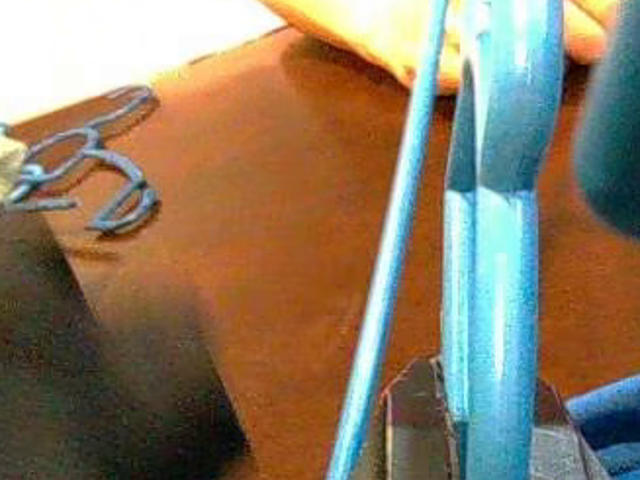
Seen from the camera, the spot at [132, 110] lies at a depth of 65 centimetres.
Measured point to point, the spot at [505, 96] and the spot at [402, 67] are 36 centimetres apart.
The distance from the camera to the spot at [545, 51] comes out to 7 centimetres.
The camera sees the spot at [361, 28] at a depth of 45 centimetres.
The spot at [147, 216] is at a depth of 47 centimetres.
